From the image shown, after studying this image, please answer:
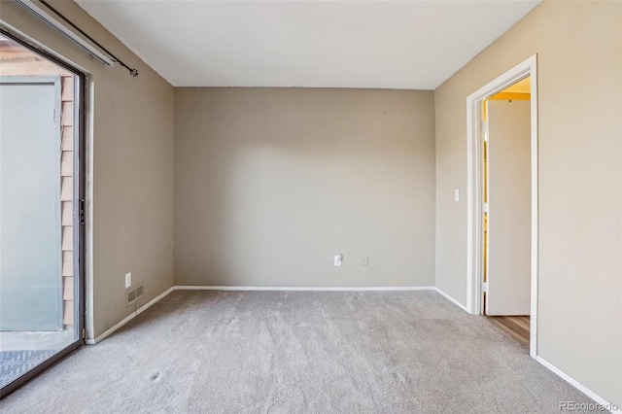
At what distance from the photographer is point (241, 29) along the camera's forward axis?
7.51 ft

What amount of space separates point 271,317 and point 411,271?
72.8 inches

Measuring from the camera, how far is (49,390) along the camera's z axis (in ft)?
5.40

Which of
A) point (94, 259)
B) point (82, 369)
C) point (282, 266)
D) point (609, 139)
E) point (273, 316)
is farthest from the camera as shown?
point (282, 266)

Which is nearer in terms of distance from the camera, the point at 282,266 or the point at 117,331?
the point at 117,331

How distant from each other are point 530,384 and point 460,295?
1.29 meters

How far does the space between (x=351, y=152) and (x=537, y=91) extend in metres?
1.90

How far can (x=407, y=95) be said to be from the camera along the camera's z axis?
3549mm

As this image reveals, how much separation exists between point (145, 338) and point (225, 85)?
2.79 meters

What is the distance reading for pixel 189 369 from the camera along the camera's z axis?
1.85 m

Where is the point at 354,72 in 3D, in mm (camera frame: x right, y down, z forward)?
(463, -1442, 3059)

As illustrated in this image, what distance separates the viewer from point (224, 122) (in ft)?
11.5

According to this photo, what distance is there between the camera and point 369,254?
3533 millimetres

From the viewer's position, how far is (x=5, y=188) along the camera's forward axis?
2172mm

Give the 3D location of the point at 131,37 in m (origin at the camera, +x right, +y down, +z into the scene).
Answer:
(-1.52, -1.43, 2.41)

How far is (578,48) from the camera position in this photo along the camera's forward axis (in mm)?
1672

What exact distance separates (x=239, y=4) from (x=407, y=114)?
91.2 inches

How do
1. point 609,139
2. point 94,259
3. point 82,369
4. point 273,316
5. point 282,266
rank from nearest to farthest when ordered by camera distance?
point 609,139, point 82,369, point 94,259, point 273,316, point 282,266

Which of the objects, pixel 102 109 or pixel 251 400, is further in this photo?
pixel 102 109

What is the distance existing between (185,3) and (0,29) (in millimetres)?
1031

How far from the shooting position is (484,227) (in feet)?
9.23

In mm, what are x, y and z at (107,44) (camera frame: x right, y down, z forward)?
(-1644, -1315, 2307)

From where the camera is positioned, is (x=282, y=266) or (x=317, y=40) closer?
(x=317, y=40)
